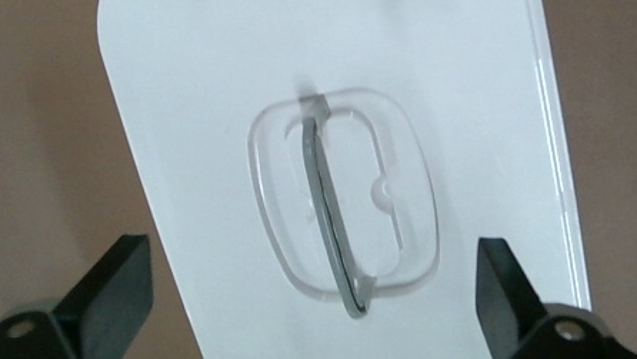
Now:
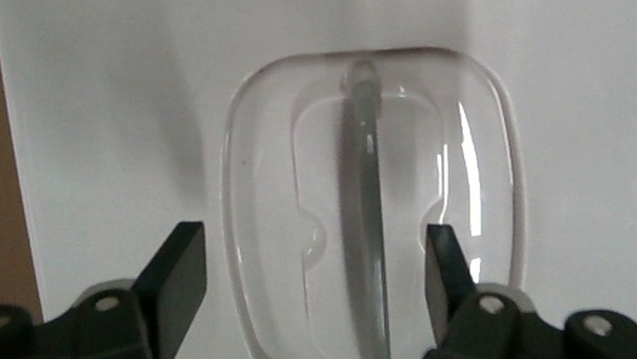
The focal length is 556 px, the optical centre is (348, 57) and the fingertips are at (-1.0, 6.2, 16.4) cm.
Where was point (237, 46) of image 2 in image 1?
[246, 101]
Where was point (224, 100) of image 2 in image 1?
[244, 132]
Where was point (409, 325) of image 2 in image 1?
[375, 251]
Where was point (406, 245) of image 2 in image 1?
[363, 206]
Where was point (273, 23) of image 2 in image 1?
[263, 86]
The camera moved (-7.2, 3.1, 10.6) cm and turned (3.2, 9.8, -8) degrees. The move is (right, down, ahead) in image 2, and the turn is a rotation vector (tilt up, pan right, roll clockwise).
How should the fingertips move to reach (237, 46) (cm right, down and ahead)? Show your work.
Same point in image 1: (246, 101)
Lens distortion: small
Without the rotation = (246, 101) rotated by (-3.2, -9.8, 8) degrees = (135, 113)
Disparity in x = 135 − 237 = -102 px
Pixels from centre = 135 − 348 = -213 px
Depth = (focal length × move right − pixels from centre × move ahead) / disparity = (556 × (-7.2) − (-213) × 10.6) / (-102) = (-4003.2 − (-2257.8)) / (-102) = -1745.4 / (-102) = 17.1 cm
Right of the camera = (x − centre x) × depth / focal length = (237 − 348) × 17.1 / 556 = -3.4 cm
Down from the camera = (y − centre y) × depth / focal length = (46 − 57) × 17.1 / 556 = -0.3 cm
Offset = (right, down, depth) − fingertips = (-3.4, -0.3, 17.1) − (-1.0, 6.2, 16.4) = (-2.4, -6.5, 0.7) cm
If I closed now, would that point be between the fingertips? no
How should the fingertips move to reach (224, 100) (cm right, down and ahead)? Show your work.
Same point in image 1: (244, 132)
Lens distortion: small
Without the rotation = (244, 132) rotated by (-3.2, -9.8, 8) degrees = (128, 145)
Disparity in x = 128 − 224 = -96 px
Pixels from centre = 128 − 348 = -220 px
Depth = (focal length × move right − pixels from centre × move ahead) / disparity = (556 × (-7.2) − (-220) × 10.6) / (-96) = (-4003.2 − (-2332)) / (-96) = -1671.2 / (-96) = 17.4 cm
Right of the camera = (x − centre x) × depth / focal length = (224 − 348) × 17.4 / 556 = -3.9 cm
Down from the camera = (y − centre y) × depth / focal length = (100 − 57) × 17.4 / 556 = 1.3 cm
Offset = (right, down, depth) − fingertips = (-3.9, 1.3, 17.4) − (-1.0, 6.2, 16.4) = (-2.9, -4.9, 1.0) cm
If I closed now, would that point be between the fingertips? no
